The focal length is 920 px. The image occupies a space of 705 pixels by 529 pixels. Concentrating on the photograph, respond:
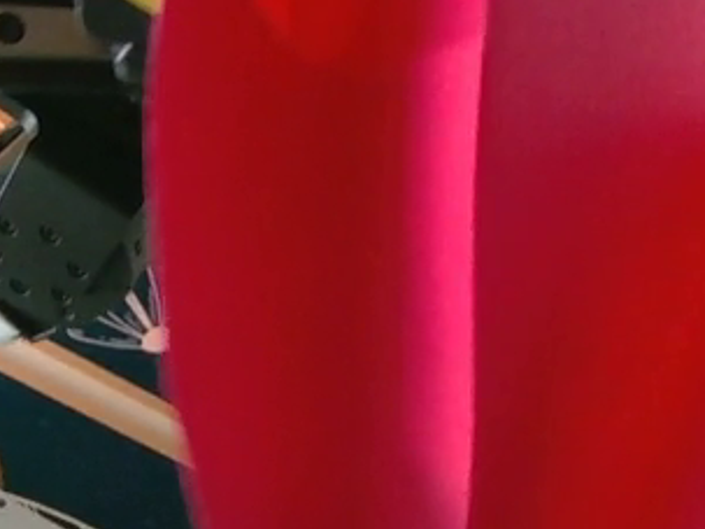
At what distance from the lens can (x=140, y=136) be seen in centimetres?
28.7

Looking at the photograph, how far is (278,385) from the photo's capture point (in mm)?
81

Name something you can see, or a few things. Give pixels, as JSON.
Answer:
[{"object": "hanging paper", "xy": [478, 292]}]

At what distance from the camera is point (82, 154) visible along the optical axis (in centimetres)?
27.6

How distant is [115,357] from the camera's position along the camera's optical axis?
0.798m

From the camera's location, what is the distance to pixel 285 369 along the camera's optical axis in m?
0.081

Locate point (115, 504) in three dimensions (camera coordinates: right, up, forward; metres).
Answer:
(-0.200, -0.205, 0.816)

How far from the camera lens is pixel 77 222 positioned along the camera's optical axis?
11.06 inches

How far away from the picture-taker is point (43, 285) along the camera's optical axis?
0.986 feet

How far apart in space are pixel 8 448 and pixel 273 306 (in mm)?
778

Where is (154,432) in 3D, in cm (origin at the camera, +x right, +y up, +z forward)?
(-16.5, -14.2, 80.7)

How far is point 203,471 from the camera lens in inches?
3.14

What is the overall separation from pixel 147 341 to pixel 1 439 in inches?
5.55

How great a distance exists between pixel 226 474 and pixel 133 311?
0.733m
